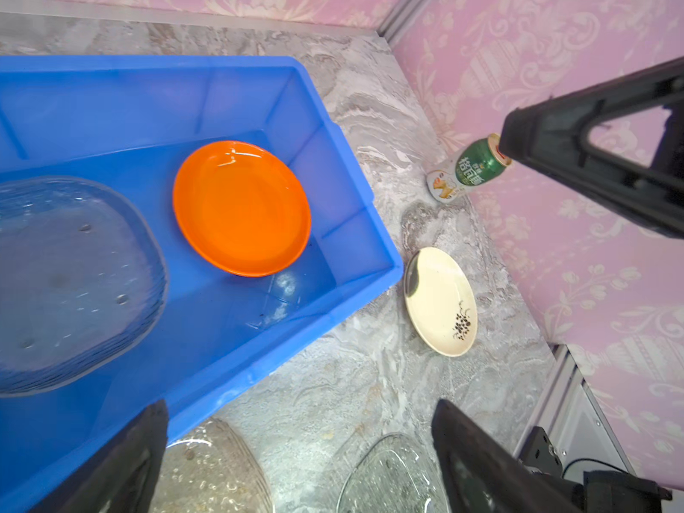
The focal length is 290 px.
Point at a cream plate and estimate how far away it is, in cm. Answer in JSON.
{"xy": [441, 305], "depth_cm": 44.4}
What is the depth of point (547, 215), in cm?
54.7
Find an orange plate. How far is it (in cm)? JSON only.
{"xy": [239, 196], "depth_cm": 32.0}
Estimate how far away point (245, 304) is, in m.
0.297
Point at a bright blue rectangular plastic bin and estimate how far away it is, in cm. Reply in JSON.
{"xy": [107, 120], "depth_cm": 24.3}
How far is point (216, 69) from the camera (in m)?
0.255
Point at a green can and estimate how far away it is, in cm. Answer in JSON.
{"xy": [478, 163], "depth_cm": 43.8}
